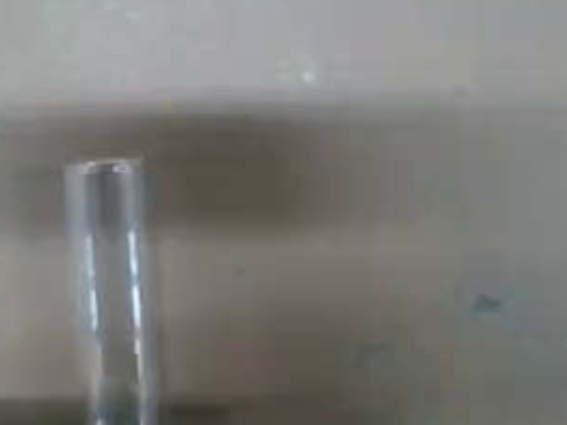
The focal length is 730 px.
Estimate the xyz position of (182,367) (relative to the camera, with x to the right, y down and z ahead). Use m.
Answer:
(-0.025, 0.039, 0.179)

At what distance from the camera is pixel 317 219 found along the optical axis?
0.177m

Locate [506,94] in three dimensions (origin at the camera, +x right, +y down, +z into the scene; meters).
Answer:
(0.051, -0.027, 0.178)

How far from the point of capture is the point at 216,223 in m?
0.174

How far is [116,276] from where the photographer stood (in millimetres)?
173

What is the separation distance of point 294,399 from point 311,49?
8.6cm

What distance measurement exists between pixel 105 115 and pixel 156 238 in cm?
3.2

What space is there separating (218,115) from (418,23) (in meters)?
0.050

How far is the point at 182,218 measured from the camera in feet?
0.568

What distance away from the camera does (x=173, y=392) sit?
0.179 m

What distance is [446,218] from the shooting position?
181mm

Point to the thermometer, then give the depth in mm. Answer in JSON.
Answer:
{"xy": [120, 395], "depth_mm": 177}

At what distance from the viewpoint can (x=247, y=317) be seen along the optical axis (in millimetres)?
179

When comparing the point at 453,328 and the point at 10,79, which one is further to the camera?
the point at 453,328

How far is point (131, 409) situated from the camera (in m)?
0.178

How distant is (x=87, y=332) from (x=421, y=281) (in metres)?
0.083
